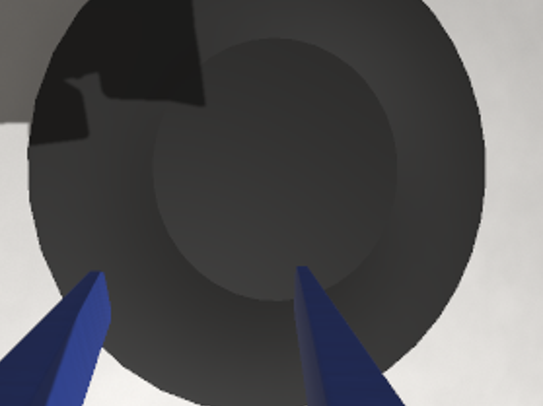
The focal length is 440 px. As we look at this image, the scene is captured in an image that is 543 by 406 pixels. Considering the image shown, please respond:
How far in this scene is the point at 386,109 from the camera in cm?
21.8

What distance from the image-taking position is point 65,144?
6.25 inches

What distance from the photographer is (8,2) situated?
161 mm

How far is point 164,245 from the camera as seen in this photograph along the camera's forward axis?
7.16 inches

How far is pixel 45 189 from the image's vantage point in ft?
0.513

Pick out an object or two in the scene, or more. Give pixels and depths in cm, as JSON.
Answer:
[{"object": "plate", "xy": [255, 158], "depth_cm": 19.6}]
